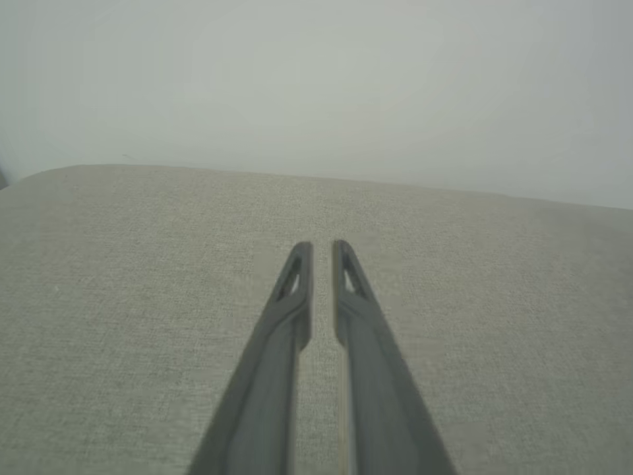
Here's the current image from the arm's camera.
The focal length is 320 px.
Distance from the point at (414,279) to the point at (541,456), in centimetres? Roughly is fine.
14 centimetres
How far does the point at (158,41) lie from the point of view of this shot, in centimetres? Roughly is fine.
53 centimetres
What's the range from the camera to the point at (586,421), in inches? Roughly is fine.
8 inches
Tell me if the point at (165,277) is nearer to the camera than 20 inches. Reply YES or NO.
YES
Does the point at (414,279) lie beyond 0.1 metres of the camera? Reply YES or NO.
YES
